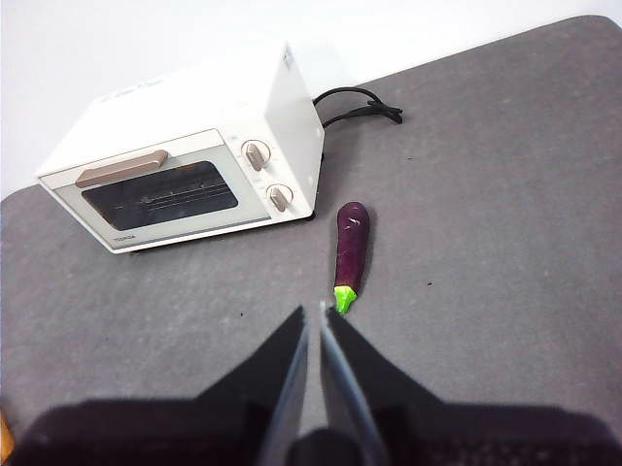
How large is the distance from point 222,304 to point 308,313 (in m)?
0.135

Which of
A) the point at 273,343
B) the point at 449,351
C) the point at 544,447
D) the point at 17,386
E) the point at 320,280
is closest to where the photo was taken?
the point at 544,447

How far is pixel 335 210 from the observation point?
0.659 metres

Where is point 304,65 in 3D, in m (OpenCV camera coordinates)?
(-0.028, -0.331, 0.875)

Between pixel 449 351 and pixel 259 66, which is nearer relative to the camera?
pixel 449 351

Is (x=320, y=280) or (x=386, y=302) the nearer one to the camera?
(x=386, y=302)

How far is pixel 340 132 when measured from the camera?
2.616 ft

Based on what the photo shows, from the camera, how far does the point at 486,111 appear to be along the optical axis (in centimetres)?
69.6

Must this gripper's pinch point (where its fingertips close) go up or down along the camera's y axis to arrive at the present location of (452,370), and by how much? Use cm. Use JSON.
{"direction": "down", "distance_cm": 11.3}

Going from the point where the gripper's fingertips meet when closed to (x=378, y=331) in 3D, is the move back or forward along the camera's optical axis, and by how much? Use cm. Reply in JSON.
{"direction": "forward", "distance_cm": 36.1}

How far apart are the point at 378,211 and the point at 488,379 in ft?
0.912

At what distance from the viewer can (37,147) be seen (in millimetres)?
1018

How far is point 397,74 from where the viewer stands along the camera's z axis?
87.3 centimetres

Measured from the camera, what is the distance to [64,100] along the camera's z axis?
93.4 centimetres

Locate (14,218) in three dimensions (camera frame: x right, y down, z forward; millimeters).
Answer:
(-693, -28, 1000)

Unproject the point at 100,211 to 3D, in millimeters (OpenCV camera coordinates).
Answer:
(-325, -30, 656)

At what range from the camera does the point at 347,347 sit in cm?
10.1

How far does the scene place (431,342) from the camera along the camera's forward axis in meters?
0.465

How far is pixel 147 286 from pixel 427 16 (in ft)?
2.222

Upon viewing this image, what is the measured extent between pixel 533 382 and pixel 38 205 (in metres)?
1.052

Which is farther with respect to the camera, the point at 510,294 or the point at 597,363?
the point at 510,294

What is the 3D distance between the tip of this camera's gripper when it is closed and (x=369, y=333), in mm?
378

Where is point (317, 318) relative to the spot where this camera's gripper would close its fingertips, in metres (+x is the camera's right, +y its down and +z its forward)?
(-0.002, 0.081, 0.401)

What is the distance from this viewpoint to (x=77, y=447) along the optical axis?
5.1 cm

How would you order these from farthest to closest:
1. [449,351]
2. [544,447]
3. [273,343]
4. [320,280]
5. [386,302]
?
[320,280] → [386,302] → [449,351] → [273,343] → [544,447]

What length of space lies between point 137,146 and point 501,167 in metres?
0.484

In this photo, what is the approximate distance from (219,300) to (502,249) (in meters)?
0.374
